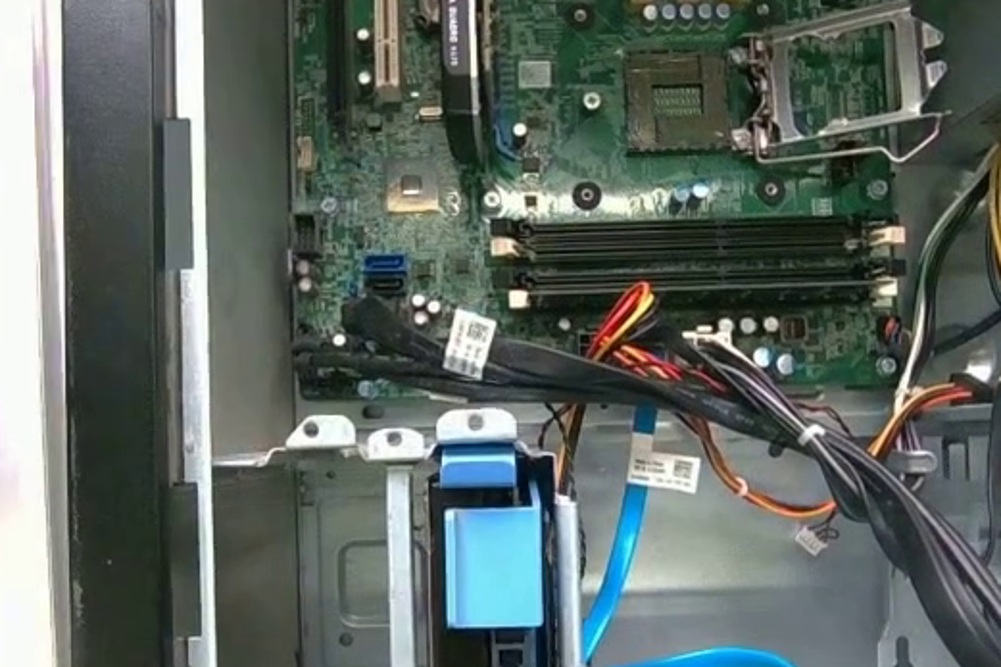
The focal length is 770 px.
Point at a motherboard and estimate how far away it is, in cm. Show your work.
Pixel: (519, 125)
Edge pixels: (292, 165), (890, 165)
Apparent span = 890 - 292 = 598 px
True span ≈ 24.1 cm
Depth = focal length * true span / apparent span = 770 * 24.1 / 598 = 31.0 cm
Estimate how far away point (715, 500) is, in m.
0.321
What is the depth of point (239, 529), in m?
0.246
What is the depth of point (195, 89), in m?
0.160
